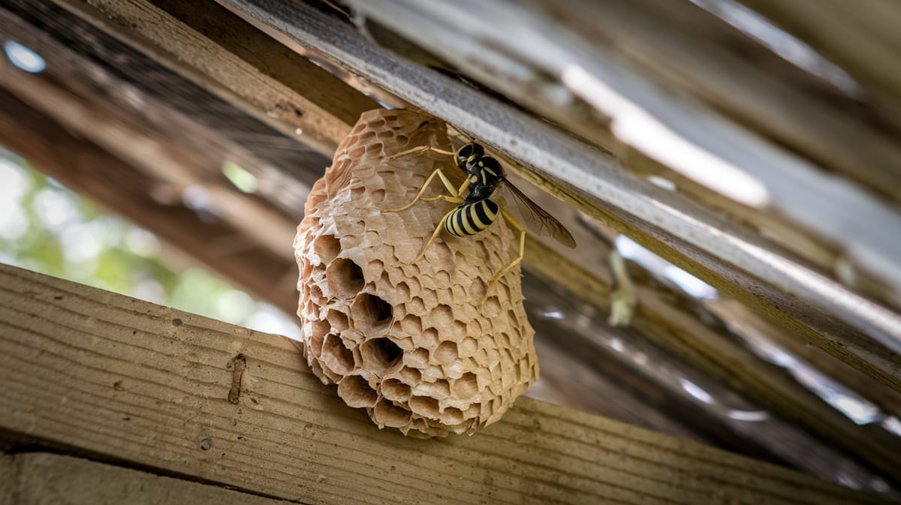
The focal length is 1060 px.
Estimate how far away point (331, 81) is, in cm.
18.0
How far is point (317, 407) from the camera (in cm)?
15.4
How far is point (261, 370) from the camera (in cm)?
15.2
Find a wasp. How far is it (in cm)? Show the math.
Position in the image: (483, 202)
Edges: (393, 156), (575, 246)
Size in pixels = √((575 - 393)² + (246 - 156)²) = 203 px
Physical size ≈ 3.2 cm
Depth = focal length × physical size / size in pixels = 1060 × 3.2 / 203 = 16.7 cm
